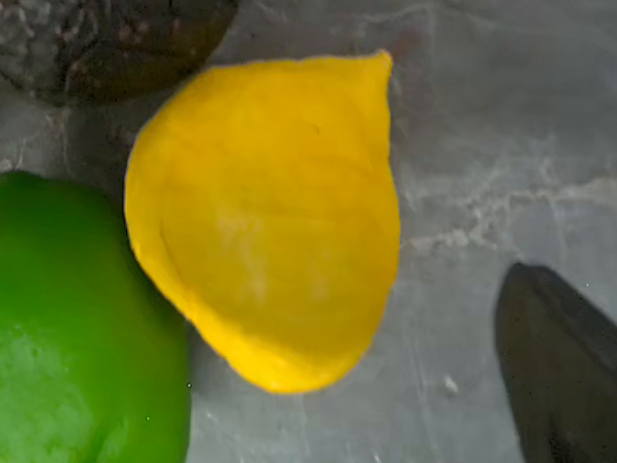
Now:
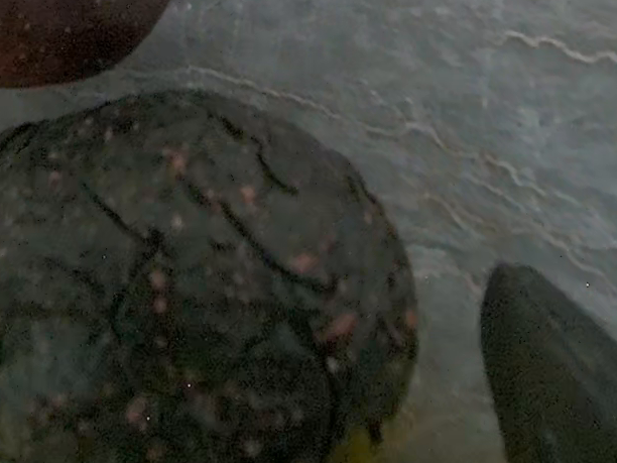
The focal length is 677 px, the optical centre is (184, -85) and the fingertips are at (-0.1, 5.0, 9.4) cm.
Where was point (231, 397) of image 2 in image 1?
out of view
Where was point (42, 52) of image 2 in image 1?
out of view
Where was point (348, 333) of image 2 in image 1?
out of view
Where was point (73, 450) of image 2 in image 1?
[19, 12]
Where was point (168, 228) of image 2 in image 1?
out of view
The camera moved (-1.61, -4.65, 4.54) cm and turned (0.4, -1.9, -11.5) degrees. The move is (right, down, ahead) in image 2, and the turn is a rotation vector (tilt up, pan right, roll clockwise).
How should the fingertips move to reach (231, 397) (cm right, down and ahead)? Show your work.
Match in image 1: out of view, so can't triangulate
Estimated depth: about 7.8 cm
Right of the camera: about 0.5 cm
Down from the camera: about 5.2 cm
Offset = (right, down, depth) - fingertips = (0.5, 5.2, 7.8) - (-0.1, 5.0, 9.4) = (0.6, 0.2, -1.6) cm
Is that point where the fingertips would close? yes
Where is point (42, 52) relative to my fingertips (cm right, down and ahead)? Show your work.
Match in image 1: out of view, so can't triangulate
Estimated depth: about 10.5 cm
Right of the camera = (x - centre x) * depth / focal length = (42 - 184) * 10.5 / 677 = -2.2 cm
Down from the camera = (y - centre y) * depth / focal length = (52 - (-85)) * 10.5 / 677 = 2.1 cm
Offset = (right, down, depth) - fingertips = (-2.2, 2.1, 10.5) - (-0.1, 5.0, 9.4) = (-2.1, -2.9, 1.1) cm
Is that point where the fingertips would close? no
